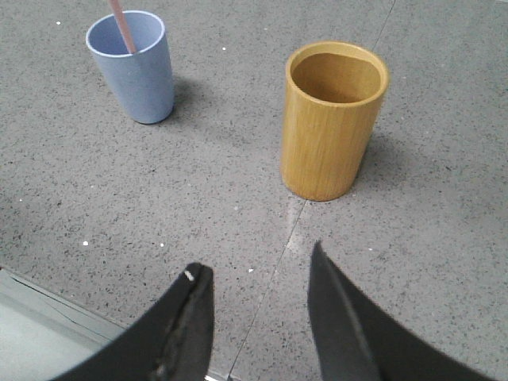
(1) Relative to the gripper, how far over to the left or right is the wooden cup @ <337, 79>, in millimetres? Roughly is fine.
Solution: 73 right
(2) Check: the blue cup @ <138, 77> lies to the left of the end effector?
Solution: Yep.
(3) to point at the pink stick @ <131, 47> how must the gripper move in left right and up down
Measure in millimetres. Roughly is fine.
Solution: 120 left and 59 up
